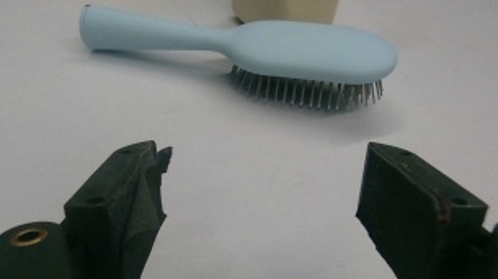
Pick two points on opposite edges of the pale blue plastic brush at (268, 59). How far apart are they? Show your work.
Real size ≈ 21.6 cm
Edges: (83, 36), (387, 74)
Size in pixels = √((387 − 83)² + (74 − 36)²) = 306 px
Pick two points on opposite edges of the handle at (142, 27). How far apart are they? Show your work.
Real size ≈ 9.9 cm
Edges: (80, 27), (219, 29)
Size in pixels = √((219 − 80)² + (29 − 27)²) = 139 px
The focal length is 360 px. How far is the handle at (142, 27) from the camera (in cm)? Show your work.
Distance = focal length × real size ÷ size in pixels = 360 × 9.9 ÷ 139 = 25.6 cm
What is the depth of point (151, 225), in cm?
9.7
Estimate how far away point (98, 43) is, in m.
0.259
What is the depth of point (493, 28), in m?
0.450
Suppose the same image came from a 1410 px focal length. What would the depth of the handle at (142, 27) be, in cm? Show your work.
Distance = focal length × real size ÷ size in pixels = 1410 × 9.9 ÷ 139 = 100.4 cm
